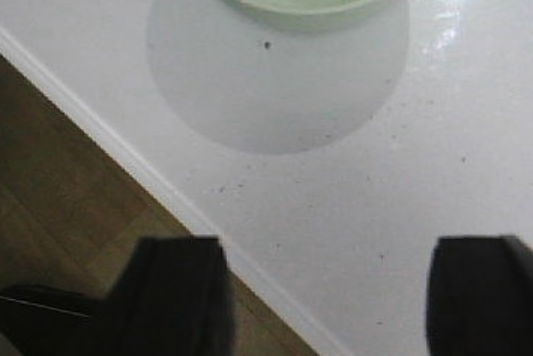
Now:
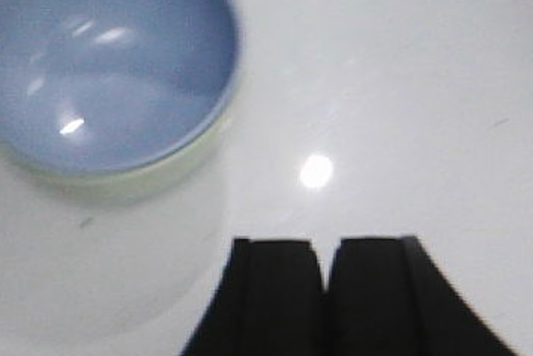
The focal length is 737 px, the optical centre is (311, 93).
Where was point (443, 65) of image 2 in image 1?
out of view
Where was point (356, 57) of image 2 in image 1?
out of view
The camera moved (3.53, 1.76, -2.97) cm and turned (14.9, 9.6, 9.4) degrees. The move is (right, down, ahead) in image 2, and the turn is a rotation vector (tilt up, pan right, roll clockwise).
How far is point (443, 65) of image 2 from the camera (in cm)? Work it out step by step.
Same point in image 1: out of view, so can't triangulate
Depth by eye ~ 47.6 cm
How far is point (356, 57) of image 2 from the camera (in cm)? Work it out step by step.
Same point in image 1: out of view, so can't triangulate
Depth by eye ~ 47.6 cm
